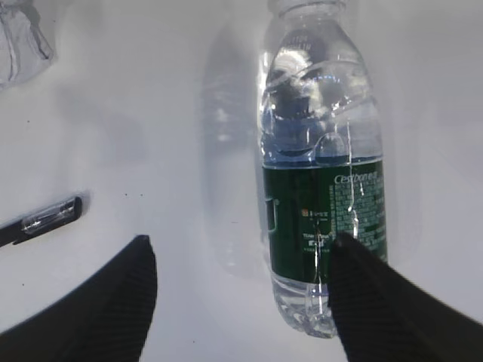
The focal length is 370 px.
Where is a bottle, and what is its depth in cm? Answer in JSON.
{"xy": [321, 174], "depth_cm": 16.7}
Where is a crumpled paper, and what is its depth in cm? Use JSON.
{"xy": [23, 37], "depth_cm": 20.6}
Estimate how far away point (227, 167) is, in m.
0.226
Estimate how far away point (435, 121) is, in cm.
21.8
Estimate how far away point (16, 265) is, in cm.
23.6
